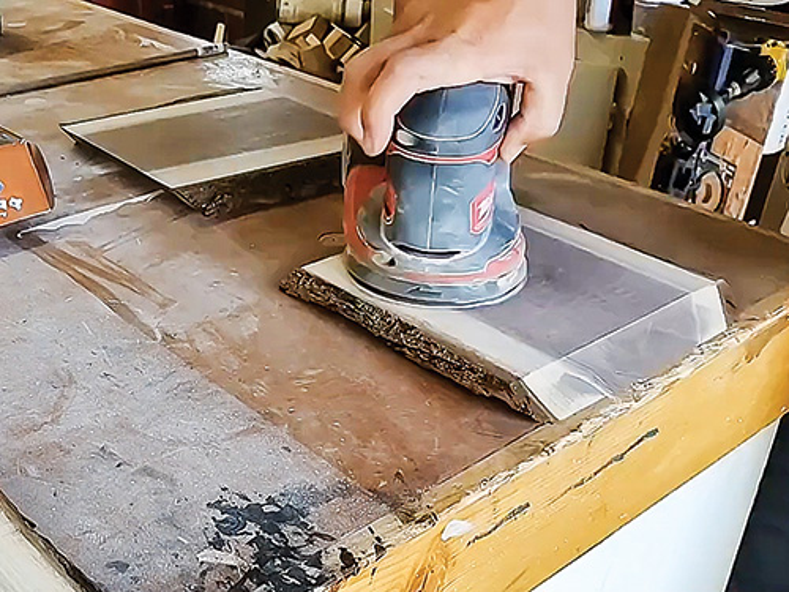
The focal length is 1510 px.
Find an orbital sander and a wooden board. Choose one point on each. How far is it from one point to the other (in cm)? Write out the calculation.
Orbital sander: pixel (437, 204), depth ~ 97.0 cm
Wooden board: pixel (545, 322), depth ~ 97.3 cm
Difference in the image plane ~ 10.3 cm
Depth difference = 97.3 - 97.0 = 0.3 cm
Total distance = sqrt(difference in the image plane**2 + depth difference**2) = sqrt(10.3**2 + 0.3**2) = 10.3 cm
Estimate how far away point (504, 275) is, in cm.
99.9
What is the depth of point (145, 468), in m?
0.85
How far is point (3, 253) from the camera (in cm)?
105.9
